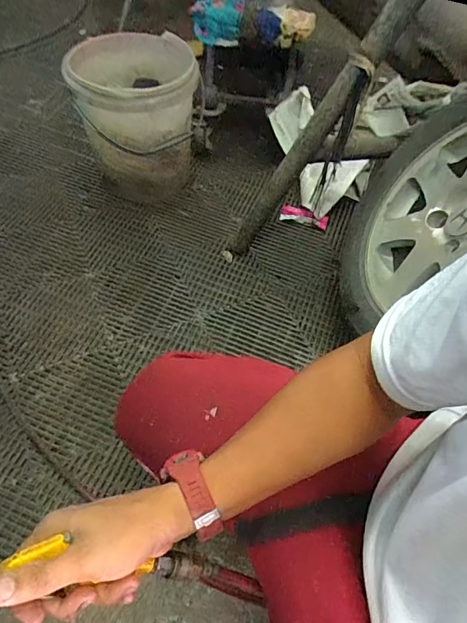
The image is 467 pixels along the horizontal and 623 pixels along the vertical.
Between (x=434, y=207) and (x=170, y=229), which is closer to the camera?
(x=434, y=207)

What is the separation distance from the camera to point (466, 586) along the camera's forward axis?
299mm

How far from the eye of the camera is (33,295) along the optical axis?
94.6 centimetres

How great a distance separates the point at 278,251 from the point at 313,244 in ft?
0.324

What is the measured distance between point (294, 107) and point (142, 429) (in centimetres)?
109.4

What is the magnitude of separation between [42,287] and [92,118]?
1.289ft

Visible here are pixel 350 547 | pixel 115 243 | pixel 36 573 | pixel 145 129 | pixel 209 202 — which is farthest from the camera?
pixel 209 202

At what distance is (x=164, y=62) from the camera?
1.061m

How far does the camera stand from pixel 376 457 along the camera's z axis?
0.475 metres

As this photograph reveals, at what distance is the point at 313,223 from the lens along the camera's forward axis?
43.23 inches

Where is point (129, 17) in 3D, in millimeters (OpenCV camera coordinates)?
(-392, -1113, 1575)

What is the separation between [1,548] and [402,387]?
0.705 m

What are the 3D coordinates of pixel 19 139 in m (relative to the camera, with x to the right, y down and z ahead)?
(-0.625, -0.503, 1.215)

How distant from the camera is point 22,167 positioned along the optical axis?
1184 mm

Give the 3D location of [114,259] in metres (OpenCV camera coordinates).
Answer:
(-0.291, -0.127, 1.015)

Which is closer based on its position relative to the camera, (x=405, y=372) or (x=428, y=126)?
(x=405, y=372)

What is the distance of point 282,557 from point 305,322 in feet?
1.980

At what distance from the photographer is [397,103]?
1078 mm

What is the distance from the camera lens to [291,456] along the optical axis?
14.72 inches

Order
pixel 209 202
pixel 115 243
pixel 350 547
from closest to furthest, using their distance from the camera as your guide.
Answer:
pixel 350 547
pixel 115 243
pixel 209 202

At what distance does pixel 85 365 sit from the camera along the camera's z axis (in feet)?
2.852

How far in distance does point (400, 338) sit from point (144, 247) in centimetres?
80.2

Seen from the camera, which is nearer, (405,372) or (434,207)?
(405,372)
